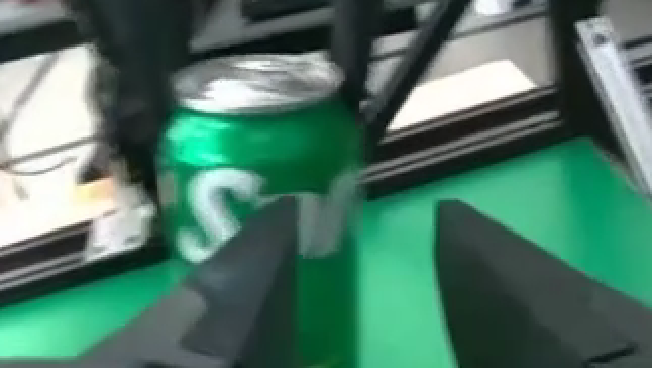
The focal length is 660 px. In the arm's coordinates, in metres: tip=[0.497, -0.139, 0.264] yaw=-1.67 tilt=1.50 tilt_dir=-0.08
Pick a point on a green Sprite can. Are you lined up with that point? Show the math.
Green Sprite can: pixel (265, 134)
Where the gripper would land, going straight down: below the image
Error right in the image ≈ -0.027 m
Error up in the image ≈ 0.078 m
Image right, in the arm's axes = (cos(yaw), sin(yaw)) = (cos(-1.67), sin(-1.67)) = (-0.099, -0.995)
Image up, in the arm's axes = (-sin(yaw), cos(yaw)) = (0.995, -0.099)
Move = error right × image right + error up × image up = -0.027 × (-0.099, -0.995) + 0.078 × (0.995, -0.099) = (0.080, 0.019) m
New position = tip + move = (0.497, -0.139) + (0.080, 0.019) = (0.577, -0.120) m
Distance to move = √(0.080² + 0.019²) = 0.082 m
Lined up (within 0.02 m)? 0.082 ≥ 0.02, so no
